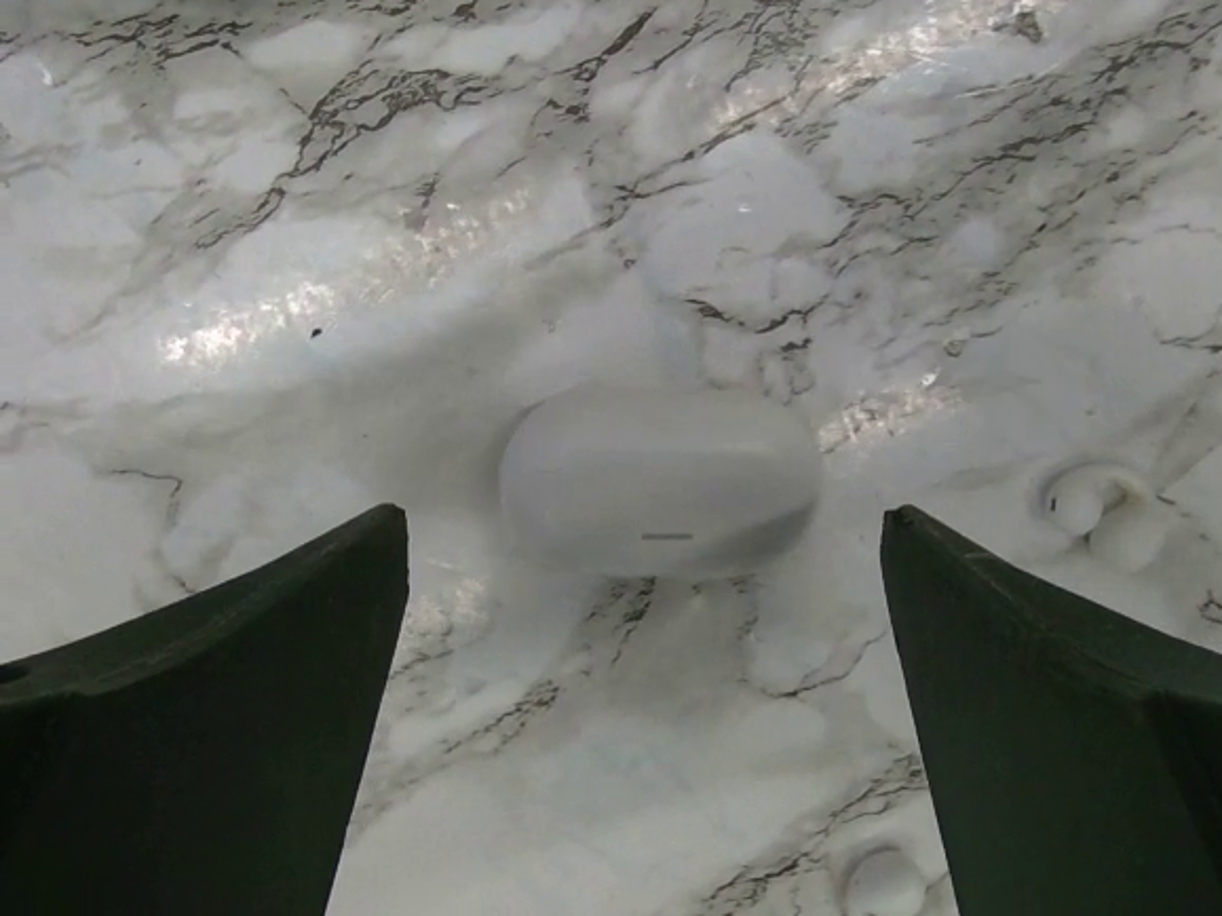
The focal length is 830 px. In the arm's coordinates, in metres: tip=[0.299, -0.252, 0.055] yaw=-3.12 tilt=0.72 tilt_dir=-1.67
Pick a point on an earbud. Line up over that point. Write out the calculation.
Earbud: at (1104, 503)
Spot straight below the gripper: (635, 476)
Error right in the picture: about 0.109 m
Error up in the picture: about -0.008 m
Picture right, in the arm's axes = (cos(yaw), sin(yaw)) = (cos(-3.12), sin(-3.12)) = (-1.000, -0.022)
Picture up, in the arm's axes = (-sin(yaw), cos(yaw)) = (0.022, -1.000)
Move = error right * picture right + error up * picture up = 0.109 * (-1.000, -0.022) + (-0.008) * (0.022, -1.000) = (-0.109, 0.006) m
Goal = tip + move = (0.299, -0.252) + (-0.109, 0.006) = (0.190, -0.246) m
Length of the move = sqrt((-0.109)^2 + 0.006^2) = 0.109 m
Lined up before moving (within 0.02 m)? 0.109 >= 0.02, so no
